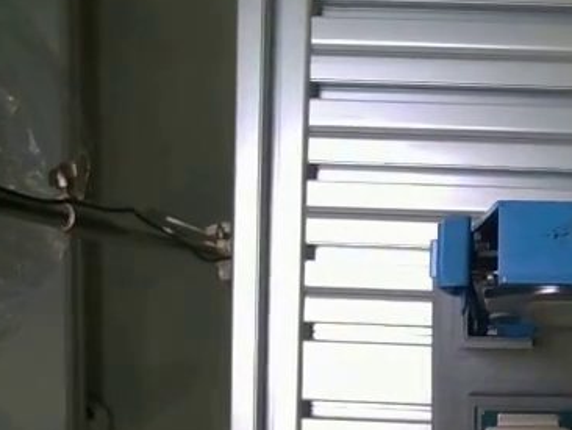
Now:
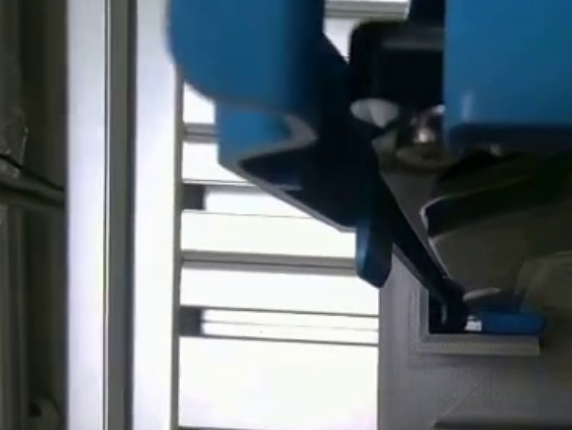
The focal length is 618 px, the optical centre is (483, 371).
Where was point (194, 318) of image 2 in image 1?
[309, 329]
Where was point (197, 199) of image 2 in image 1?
[312, 252]
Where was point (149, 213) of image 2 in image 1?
[283, 262]
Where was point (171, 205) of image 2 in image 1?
[297, 257]
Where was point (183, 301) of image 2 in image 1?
[305, 318]
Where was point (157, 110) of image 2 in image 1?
[289, 197]
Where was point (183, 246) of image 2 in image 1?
[306, 283]
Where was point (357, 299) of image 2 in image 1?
[418, 315]
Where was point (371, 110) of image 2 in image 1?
[475, 270]
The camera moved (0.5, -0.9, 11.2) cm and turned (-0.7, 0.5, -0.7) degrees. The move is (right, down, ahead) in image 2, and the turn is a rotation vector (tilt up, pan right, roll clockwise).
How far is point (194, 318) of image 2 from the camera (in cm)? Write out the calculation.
In image 1: (309, 329)
Lens distortion: small
With the camera's turn undone = (309, 329) rotated by (0.7, -0.5, 0.7) degrees = (304, 319)
Disparity in x = 304 − 194 = 110 px
Pixels from centre = 304 − 483 = -179 px
Depth = (focal length × move right − pixels from centre × move ahead) / disparity = (618 × 0.5 − (-179) × 11.2) / 110 = (309 − (-2004.8)) / 110 = 2313.8 / 110 = 21.0 cm
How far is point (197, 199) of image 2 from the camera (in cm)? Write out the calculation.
In image 1: (312, 252)
Lens distortion: small
With the camera's turn undone = (312, 252) rotated by (0.7, -0.5, 0.7) degrees = (307, 242)
Disparity in x = 307 − 197 = 110 px
Pixels from centre = 307 − 483 = -176 px
Depth = (focal length × move right − pixels from centre × move ahead) / disparity = (618 × 0.5 − (-176) × 11.2) / 110 = (309 − (-1971.2)) / 110 = 2280.2 / 110 = 20.7 cm
